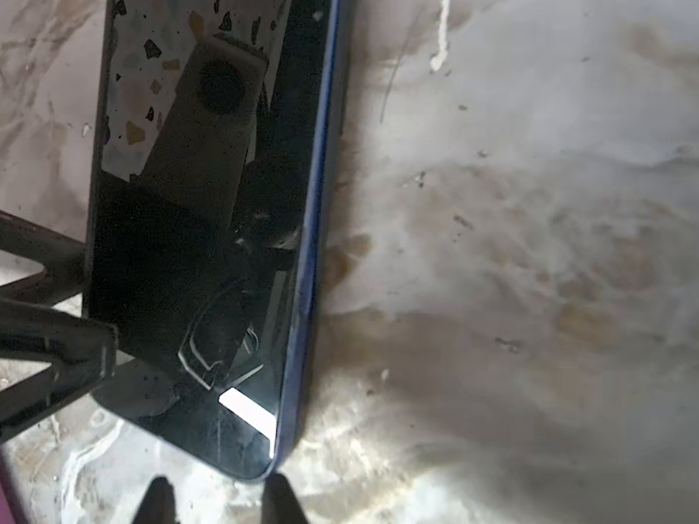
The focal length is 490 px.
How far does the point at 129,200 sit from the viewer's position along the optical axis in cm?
12.9

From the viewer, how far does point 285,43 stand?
0.12 meters

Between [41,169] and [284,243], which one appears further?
[41,169]

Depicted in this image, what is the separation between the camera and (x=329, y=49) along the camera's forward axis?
4.49 inches

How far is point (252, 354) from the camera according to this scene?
0.12 metres

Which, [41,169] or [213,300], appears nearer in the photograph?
[213,300]

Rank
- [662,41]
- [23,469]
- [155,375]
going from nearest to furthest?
[662,41]
[155,375]
[23,469]

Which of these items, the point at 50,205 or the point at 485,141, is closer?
the point at 485,141

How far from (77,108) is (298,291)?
9.7 centimetres

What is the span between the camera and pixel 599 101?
0.11 metres

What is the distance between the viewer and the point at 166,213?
127 millimetres

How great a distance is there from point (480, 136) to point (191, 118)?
0.07 meters

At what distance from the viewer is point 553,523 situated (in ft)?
0.40

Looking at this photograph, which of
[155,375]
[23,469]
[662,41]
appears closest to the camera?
[662,41]

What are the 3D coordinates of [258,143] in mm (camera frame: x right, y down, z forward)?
(-23, -28, 119)

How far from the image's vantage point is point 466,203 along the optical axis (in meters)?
0.12

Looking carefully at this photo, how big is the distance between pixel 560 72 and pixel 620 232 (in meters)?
0.03

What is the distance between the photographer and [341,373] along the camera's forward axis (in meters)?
0.13

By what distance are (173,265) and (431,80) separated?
77 millimetres

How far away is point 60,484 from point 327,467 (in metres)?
0.10

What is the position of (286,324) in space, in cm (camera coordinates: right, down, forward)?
(-1.6, 1.4, 12.2)

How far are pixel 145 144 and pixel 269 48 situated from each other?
4.2 cm

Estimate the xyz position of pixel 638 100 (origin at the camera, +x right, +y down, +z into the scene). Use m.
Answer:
(0.053, -0.030, 0.110)
